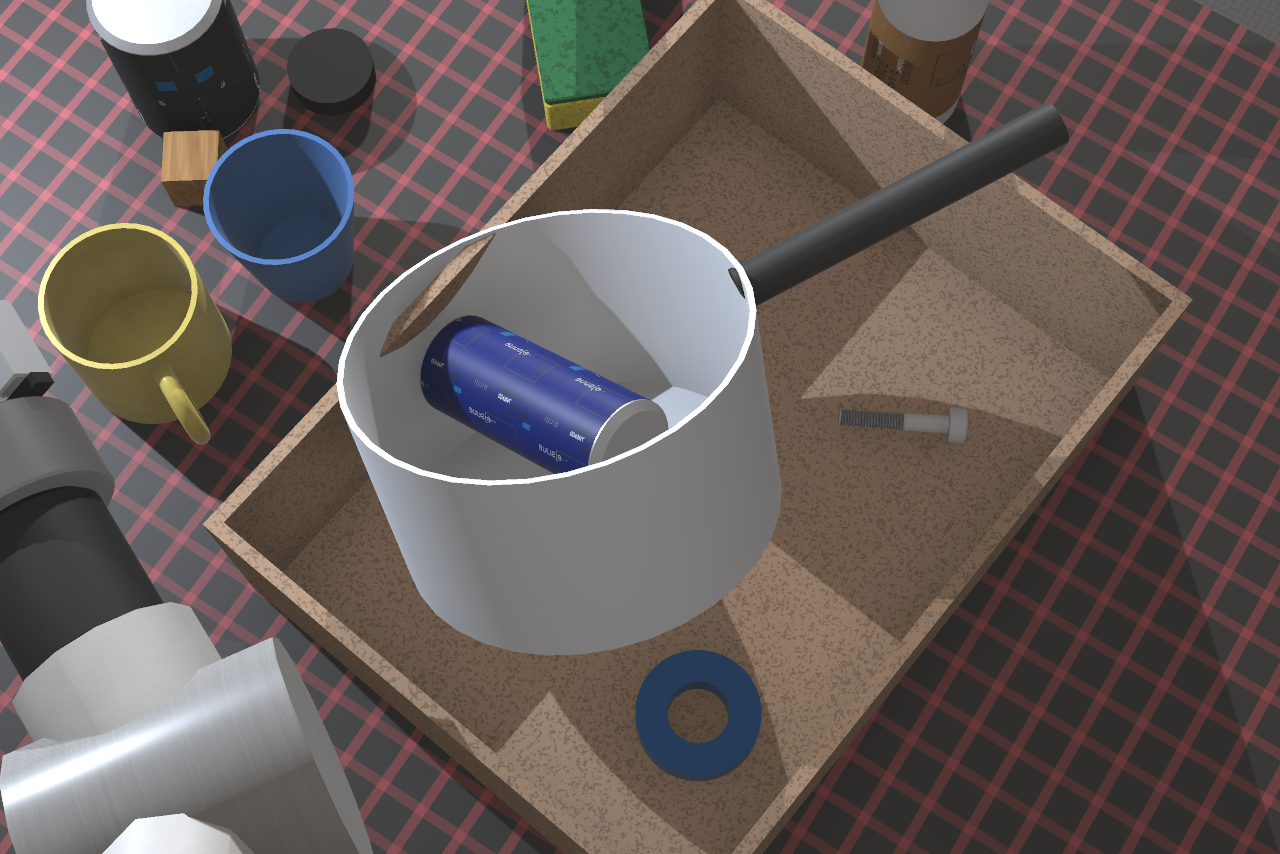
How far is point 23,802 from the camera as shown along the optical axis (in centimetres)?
65.3

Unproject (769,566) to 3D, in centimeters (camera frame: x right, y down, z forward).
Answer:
(7.0, 7.5, 100.4)

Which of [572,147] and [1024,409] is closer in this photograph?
[572,147]

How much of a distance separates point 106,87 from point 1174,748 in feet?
2.354

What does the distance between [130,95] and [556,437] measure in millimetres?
367

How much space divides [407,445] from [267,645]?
0.896 ft

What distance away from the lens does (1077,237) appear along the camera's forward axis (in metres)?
0.943

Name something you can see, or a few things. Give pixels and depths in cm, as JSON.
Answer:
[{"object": "bolt", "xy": [911, 422], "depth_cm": 101.6}, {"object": "cube", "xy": [189, 163], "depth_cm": 105.6}]

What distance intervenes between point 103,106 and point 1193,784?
728mm

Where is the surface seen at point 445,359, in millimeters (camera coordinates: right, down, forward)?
(-98, -34, 932)

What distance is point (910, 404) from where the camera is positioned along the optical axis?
103.4 centimetres

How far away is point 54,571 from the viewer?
2.286ft

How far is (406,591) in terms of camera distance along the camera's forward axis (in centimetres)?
100.1

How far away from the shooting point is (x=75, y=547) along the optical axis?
2.308 ft

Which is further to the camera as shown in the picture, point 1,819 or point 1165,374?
point 1165,374

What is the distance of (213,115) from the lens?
3.498ft

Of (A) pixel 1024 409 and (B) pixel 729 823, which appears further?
(A) pixel 1024 409

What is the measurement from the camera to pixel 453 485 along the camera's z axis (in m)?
0.805
